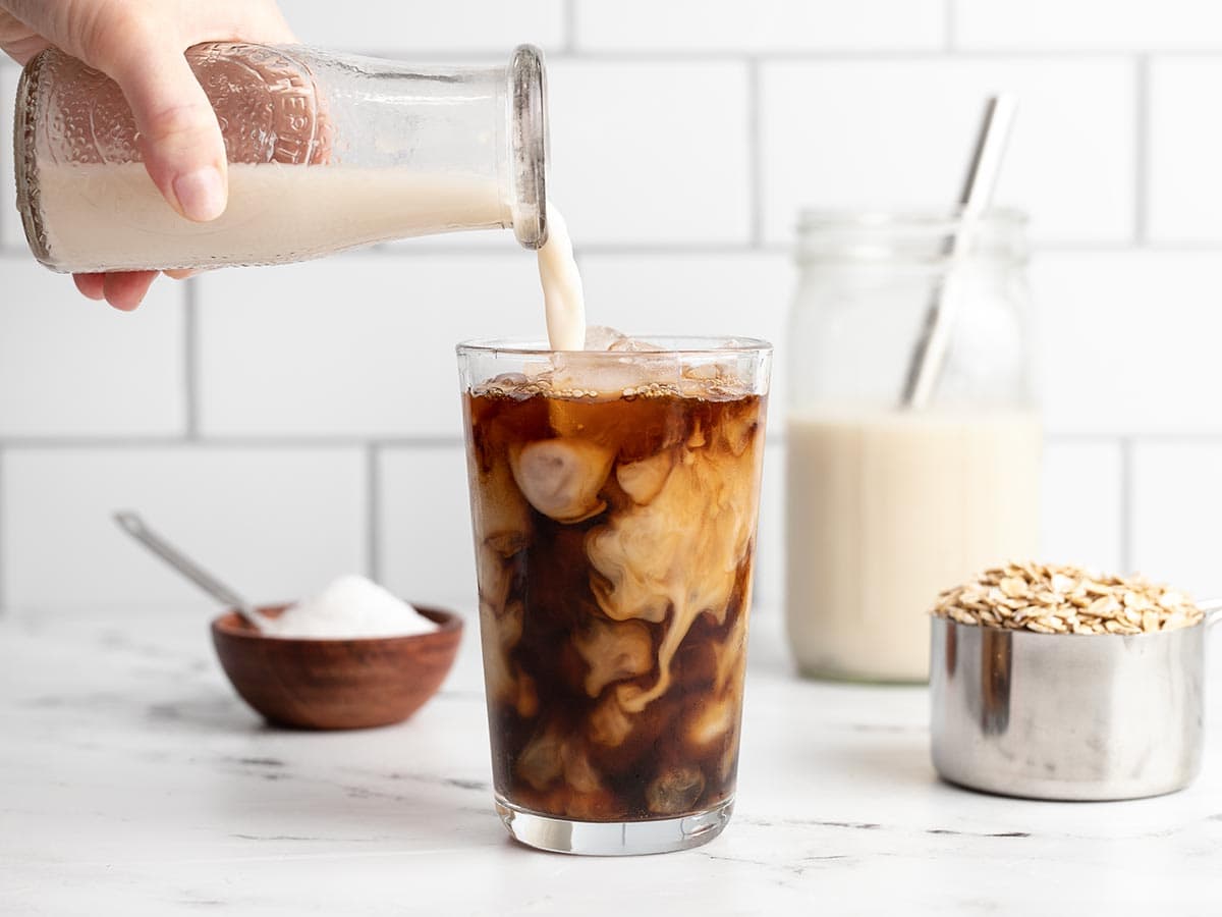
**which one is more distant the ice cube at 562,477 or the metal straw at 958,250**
the metal straw

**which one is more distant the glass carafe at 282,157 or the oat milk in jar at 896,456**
the oat milk in jar

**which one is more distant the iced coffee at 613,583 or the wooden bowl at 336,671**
the wooden bowl

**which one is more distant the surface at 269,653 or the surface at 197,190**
the surface at 269,653

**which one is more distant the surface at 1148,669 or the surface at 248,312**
the surface at 248,312

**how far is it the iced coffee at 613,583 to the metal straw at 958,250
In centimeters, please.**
27.6 cm

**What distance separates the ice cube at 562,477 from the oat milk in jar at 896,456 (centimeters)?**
24.5 cm

